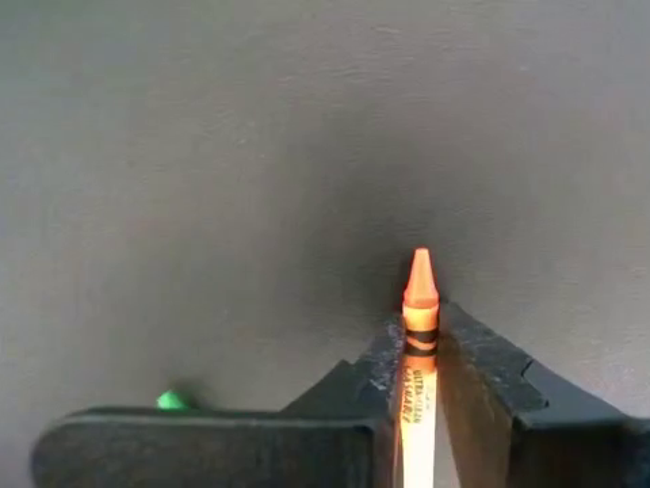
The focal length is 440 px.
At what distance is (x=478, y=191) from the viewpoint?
3.80 inches

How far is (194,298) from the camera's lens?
104 millimetres

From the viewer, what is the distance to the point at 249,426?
3.5 cm

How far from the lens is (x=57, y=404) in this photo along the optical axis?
0.362 ft

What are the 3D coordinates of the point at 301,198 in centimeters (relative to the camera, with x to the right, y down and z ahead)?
(-0.5, -1.0, 9.8)

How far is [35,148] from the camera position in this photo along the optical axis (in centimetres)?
9.7

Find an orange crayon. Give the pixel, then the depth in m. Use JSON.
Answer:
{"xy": [417, 355], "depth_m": 0.094}

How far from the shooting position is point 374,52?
0.09 m

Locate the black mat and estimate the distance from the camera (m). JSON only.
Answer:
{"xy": [540, 151], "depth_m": 0.094}

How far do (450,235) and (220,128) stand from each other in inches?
2.19

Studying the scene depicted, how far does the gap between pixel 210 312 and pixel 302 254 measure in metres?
0.03

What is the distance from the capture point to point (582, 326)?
103 mm

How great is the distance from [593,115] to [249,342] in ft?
0.31

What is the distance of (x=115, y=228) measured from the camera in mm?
100

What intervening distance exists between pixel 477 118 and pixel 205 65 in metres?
0.06

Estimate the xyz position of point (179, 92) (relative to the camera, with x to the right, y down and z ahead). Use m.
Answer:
(-0.030, -0.031, 0.094)
